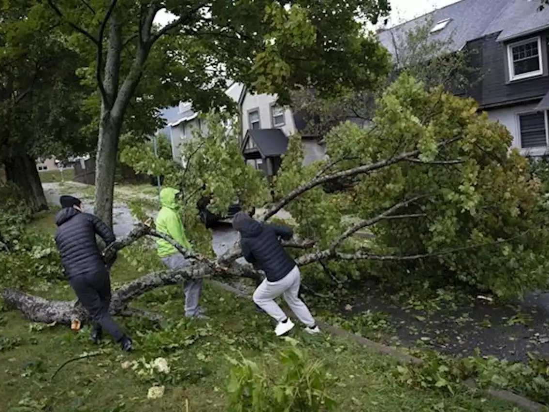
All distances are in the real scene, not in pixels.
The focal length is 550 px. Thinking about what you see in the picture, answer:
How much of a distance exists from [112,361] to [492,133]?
589cm

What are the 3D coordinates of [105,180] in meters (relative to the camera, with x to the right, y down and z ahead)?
(-3.09, -0.47, 10.13)

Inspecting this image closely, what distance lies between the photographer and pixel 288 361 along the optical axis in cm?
271

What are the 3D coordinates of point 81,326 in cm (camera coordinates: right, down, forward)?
(-232, 145, 668)

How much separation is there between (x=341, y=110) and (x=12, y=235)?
14985mm

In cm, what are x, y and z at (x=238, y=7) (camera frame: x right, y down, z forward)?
(-51, -278, 779)

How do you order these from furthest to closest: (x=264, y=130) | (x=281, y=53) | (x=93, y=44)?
(x=264, y=130) → (x=93, y=44) → (x=281, y=53)

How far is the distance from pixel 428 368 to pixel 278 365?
4.65 ft

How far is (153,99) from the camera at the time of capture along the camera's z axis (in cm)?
1271

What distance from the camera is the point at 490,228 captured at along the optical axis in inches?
316

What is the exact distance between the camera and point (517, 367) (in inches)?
207

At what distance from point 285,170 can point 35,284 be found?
15.9ft

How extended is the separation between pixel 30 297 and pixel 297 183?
4.12m

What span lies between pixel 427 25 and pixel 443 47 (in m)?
1.14

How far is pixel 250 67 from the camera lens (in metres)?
10.9

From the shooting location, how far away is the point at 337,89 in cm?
1048

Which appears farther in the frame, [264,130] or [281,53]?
[264,130]

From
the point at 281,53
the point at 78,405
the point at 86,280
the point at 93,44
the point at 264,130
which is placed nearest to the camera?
the point at 78,405

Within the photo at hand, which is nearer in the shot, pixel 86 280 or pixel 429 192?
pixel 86 280

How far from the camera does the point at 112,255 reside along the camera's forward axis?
22.4 ft

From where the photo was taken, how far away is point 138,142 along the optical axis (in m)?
11.1

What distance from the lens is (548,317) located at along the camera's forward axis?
7.26 m

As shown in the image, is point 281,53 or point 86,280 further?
point 281,53
